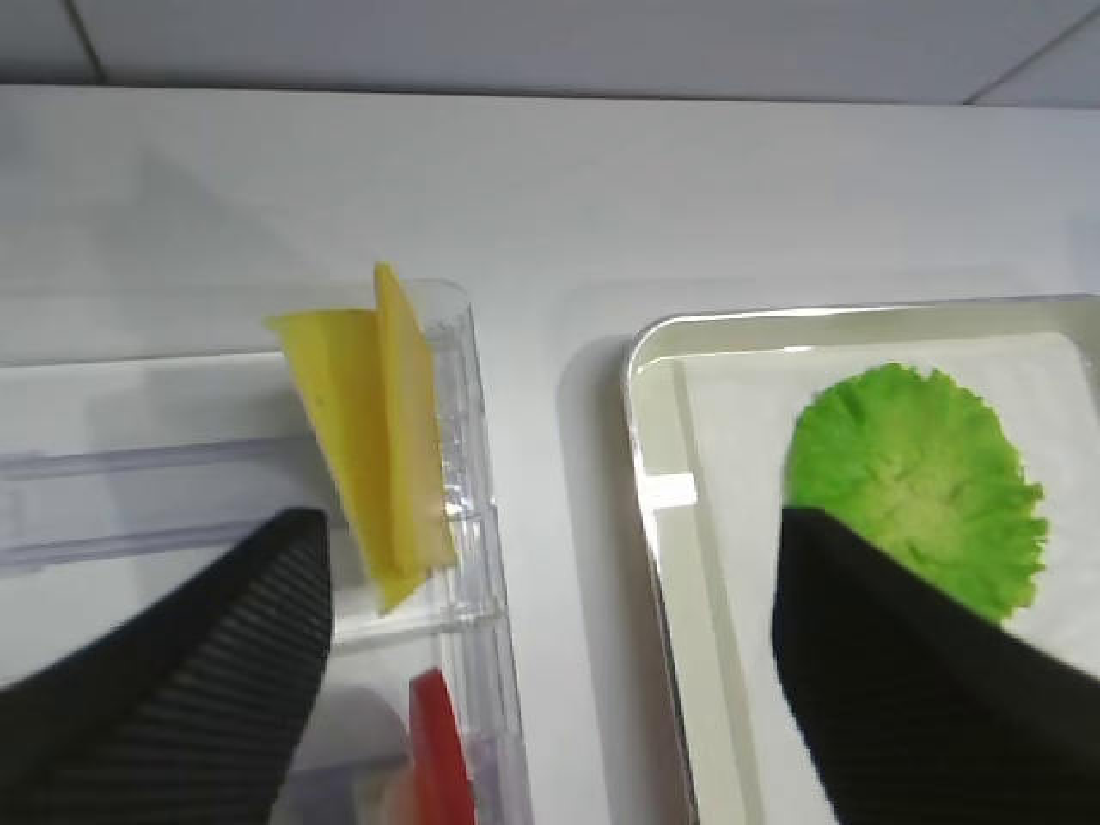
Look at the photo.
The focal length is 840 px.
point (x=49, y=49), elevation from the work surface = 19 mm
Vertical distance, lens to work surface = 309 mm
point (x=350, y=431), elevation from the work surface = 78 mm
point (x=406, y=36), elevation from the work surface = 36 mm
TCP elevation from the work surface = 189 mm
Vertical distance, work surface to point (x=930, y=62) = 34 mm
